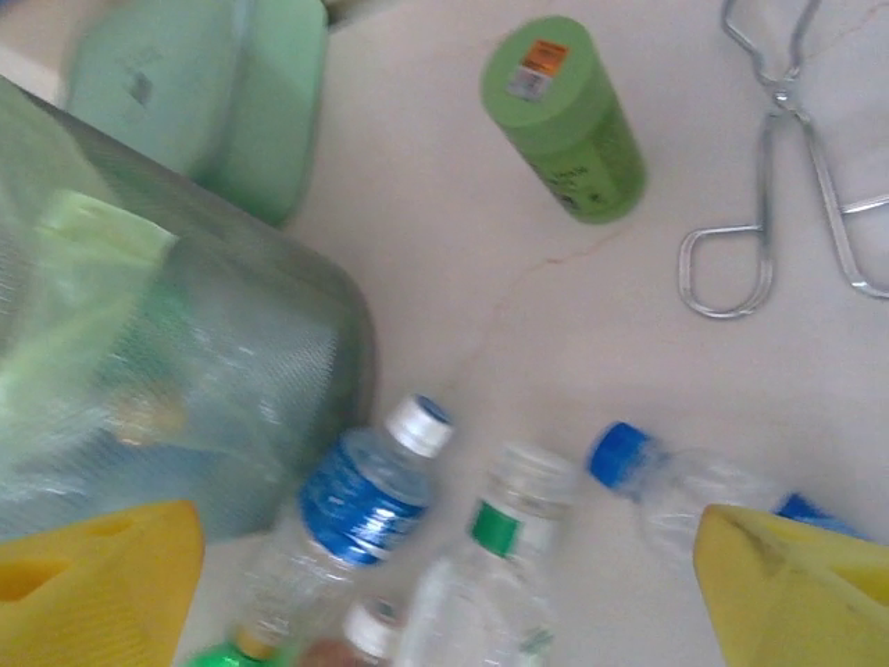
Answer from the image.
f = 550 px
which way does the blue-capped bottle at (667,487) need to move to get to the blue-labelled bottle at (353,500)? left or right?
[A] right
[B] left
[B] left

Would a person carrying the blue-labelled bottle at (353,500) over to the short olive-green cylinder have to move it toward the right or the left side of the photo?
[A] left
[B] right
[B] right

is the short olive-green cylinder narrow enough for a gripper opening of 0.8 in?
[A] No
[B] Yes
[A] No

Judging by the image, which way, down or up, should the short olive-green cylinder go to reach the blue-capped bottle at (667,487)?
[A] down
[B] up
[A] down

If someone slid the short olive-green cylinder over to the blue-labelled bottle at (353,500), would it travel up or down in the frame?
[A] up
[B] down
[B] down

